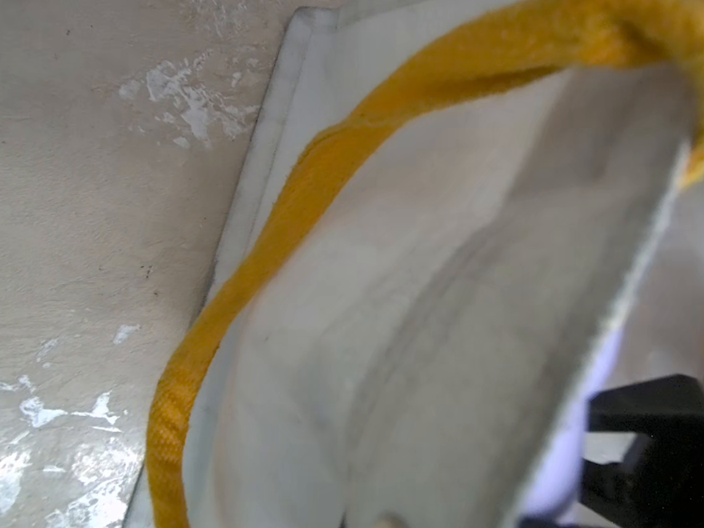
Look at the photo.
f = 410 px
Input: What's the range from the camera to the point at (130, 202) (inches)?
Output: Around 8.6 in
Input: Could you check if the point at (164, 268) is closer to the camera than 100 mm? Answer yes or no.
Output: No
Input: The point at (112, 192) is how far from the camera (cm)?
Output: Around 21.6 cm
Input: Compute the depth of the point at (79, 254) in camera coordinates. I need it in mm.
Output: Around 213 mm
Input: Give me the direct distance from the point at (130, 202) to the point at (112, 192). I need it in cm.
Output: Around 0.9 cm
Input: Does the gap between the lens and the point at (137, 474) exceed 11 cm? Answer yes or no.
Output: Yes
